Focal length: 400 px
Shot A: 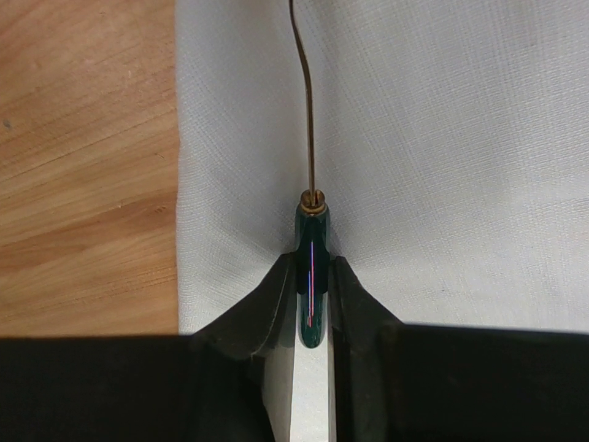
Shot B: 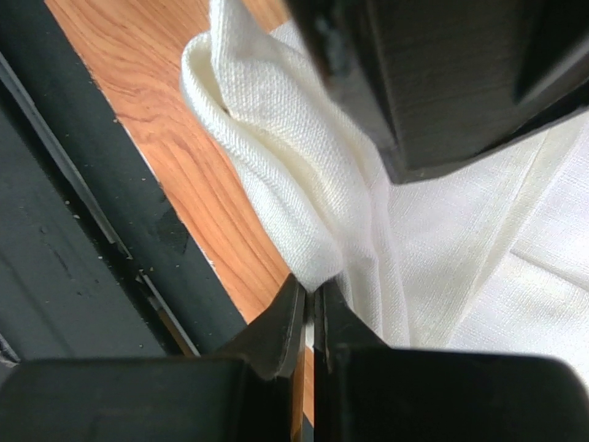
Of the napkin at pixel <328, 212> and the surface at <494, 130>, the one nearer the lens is the surface at <494, 130>.
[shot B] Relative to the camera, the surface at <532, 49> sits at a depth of 2 in.
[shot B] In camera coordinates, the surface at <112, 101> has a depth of 6 in.
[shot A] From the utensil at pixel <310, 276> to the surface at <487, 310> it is 3 in.
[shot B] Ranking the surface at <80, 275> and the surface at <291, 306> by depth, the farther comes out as the surface at <80, 275>.
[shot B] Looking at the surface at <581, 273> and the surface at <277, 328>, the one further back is the surface at <581, 273>.
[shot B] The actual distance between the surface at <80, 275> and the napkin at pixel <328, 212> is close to 5 in.
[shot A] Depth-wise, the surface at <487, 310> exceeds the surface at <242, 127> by 2 in.
